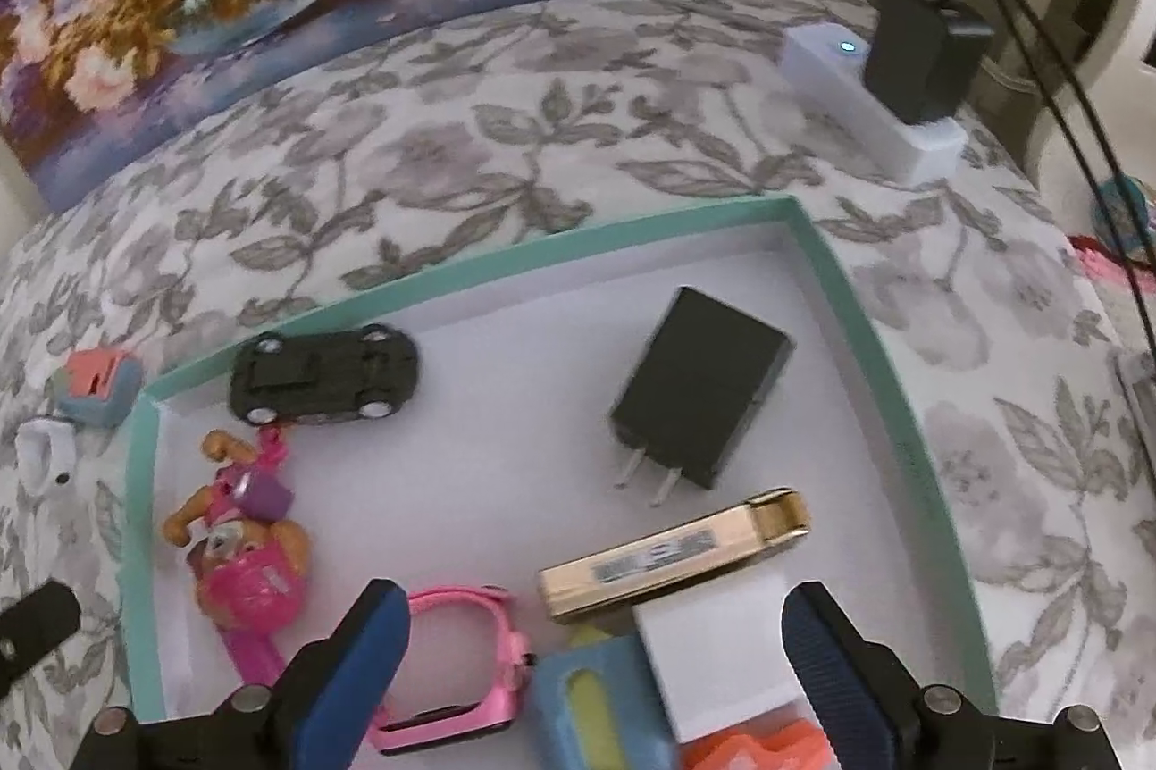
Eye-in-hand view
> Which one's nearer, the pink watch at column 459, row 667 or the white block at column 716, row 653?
The white block.
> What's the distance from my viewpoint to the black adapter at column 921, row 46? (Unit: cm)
16.1cm.
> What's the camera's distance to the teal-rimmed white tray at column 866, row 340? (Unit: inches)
6.6in.
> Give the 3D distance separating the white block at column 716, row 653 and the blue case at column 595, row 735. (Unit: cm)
4.2cm.
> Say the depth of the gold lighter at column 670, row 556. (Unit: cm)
15.1cm.
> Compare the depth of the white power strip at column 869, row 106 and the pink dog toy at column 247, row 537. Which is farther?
The white power strip.
